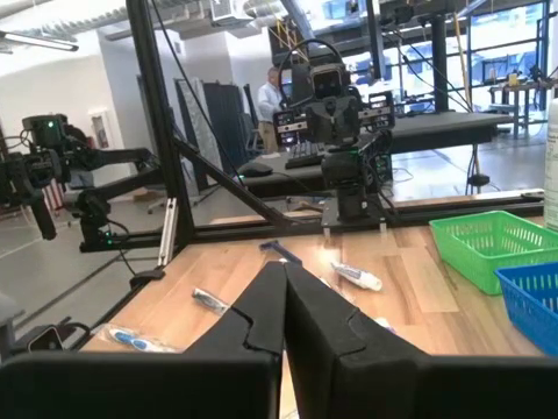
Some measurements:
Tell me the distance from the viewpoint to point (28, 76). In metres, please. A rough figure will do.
4.22
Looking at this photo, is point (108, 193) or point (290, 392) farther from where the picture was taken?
point (108, 193)
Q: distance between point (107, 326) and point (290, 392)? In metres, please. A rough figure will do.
0.30
